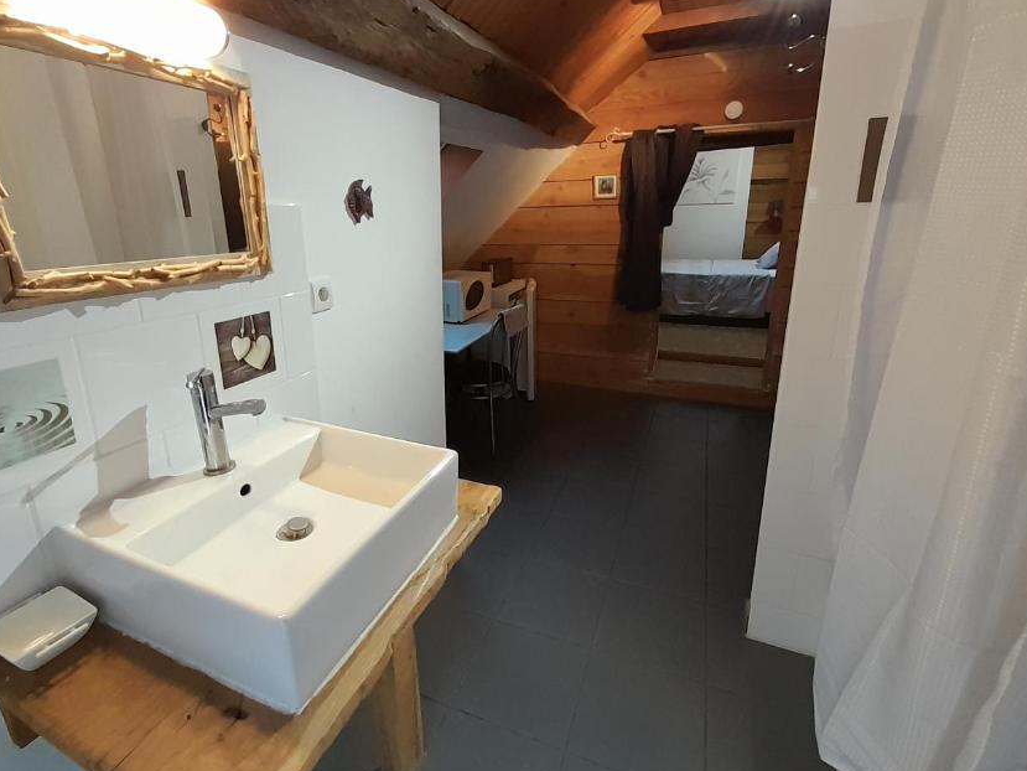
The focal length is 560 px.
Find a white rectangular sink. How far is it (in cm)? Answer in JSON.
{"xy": [257, 572], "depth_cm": 71.3}
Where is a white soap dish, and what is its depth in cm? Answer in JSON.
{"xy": [40, 627], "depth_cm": 60.3}
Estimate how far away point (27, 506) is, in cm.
62.6
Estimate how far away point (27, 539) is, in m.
0.629
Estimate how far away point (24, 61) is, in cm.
60.3
